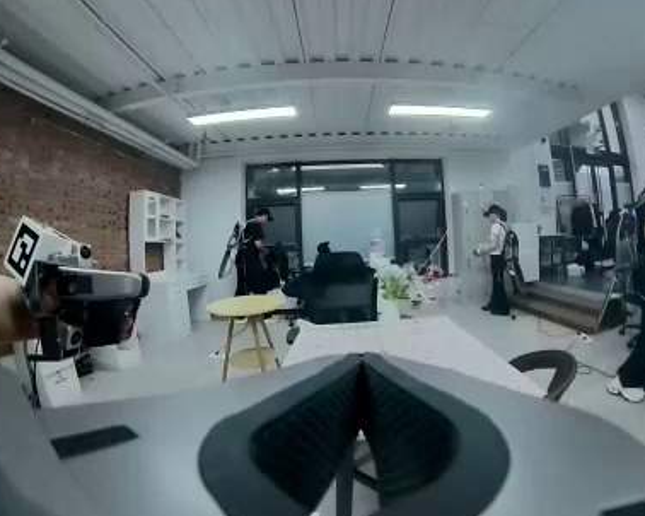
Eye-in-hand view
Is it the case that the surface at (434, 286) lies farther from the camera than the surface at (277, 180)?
No.
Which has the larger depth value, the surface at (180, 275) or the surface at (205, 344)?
The surface at (180, 275).
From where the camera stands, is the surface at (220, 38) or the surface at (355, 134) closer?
The surface at (220, 38).
